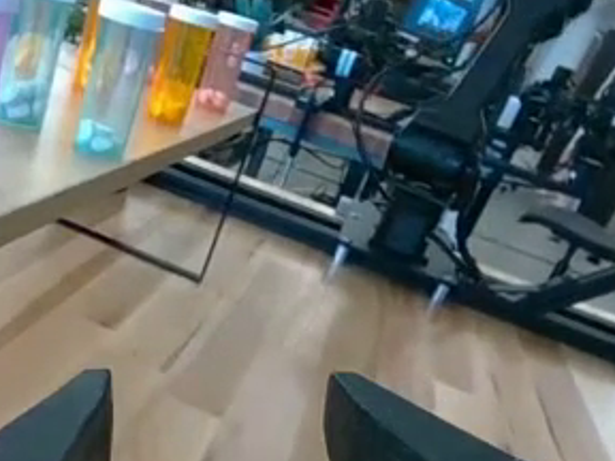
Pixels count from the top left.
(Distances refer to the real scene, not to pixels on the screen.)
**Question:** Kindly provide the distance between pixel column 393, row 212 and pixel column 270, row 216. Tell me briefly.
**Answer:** approx 5.1 in

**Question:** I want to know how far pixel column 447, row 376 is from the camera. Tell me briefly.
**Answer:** Looks like 22.4 in.

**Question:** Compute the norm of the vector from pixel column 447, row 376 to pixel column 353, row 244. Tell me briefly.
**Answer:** 8.4 in or so.

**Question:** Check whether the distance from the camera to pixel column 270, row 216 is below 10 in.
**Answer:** No

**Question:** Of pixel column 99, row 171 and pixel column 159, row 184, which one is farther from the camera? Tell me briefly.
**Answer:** Pixel column 159, row 184 is the more distant one.

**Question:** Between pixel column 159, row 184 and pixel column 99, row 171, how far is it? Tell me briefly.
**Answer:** I'd say 20.1 in.

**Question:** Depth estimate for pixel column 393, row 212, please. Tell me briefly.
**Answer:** That's 29.5 in.

